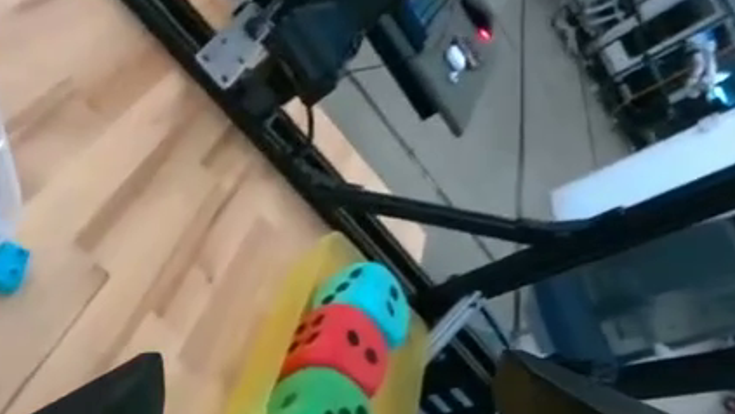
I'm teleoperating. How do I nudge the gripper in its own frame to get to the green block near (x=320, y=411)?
right: 19 millimeters; down: 218 millimeters; forward: 317 millimeters
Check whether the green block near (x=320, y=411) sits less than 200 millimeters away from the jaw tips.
no
